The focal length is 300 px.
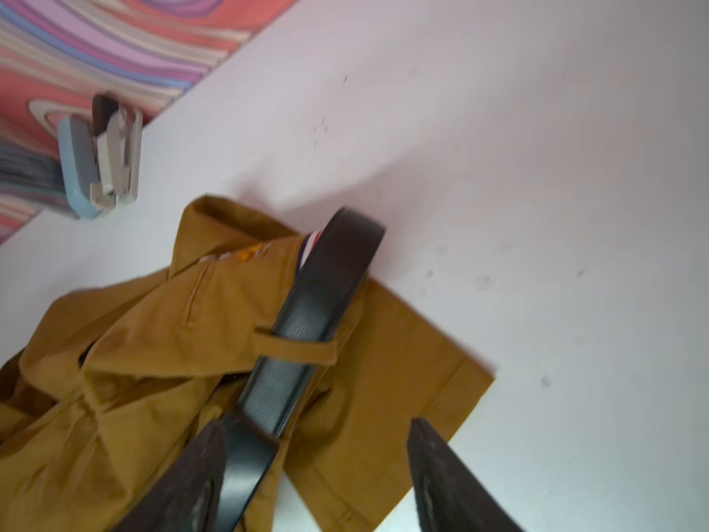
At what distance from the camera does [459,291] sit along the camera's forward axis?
9.90 inches

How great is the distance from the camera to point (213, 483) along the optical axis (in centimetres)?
6.7

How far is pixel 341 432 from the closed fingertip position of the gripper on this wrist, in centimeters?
18.1

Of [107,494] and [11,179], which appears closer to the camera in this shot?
[107,494]

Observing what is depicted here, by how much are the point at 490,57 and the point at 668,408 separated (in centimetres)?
27.2

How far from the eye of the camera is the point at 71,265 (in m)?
0.46

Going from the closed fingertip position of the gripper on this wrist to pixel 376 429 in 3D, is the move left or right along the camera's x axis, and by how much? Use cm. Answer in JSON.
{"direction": "right", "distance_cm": 2.8}

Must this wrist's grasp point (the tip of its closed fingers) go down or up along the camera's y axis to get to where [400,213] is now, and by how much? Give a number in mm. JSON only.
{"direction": "up", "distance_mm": 96}

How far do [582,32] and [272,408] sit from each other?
35.5cm

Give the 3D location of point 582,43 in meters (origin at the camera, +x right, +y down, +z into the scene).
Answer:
(0.177, -0.163, 0.257)

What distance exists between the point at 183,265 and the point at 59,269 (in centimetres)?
41.4

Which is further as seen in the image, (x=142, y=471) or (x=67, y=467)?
(x=67, y=467)

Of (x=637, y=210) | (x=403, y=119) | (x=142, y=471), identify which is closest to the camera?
(x=142, y=471)

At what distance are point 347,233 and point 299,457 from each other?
19.8 centimetres

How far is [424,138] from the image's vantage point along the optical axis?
287 mm

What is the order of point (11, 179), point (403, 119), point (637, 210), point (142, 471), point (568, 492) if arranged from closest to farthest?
point (142, 471) → point (568, 492) → point (637, 210) → point (403, 119) → point (11, 179)

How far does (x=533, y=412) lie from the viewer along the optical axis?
21.9 centimetres

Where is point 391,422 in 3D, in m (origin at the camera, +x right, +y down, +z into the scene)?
(0.028, 0.118, 0.245)

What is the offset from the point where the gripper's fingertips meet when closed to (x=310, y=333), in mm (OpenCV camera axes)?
(-17, -12, 88)

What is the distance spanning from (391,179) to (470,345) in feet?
0.50

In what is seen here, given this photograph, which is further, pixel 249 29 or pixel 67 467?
pixel 249 29

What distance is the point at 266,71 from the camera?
1.239 ft

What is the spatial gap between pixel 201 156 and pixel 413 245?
1.034 ft

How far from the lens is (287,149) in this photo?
1.121ft

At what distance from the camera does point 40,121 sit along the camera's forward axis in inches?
16.33

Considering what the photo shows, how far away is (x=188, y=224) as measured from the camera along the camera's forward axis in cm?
26.2

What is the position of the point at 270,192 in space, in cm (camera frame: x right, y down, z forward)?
(-9.9, -8.0, 33.8)
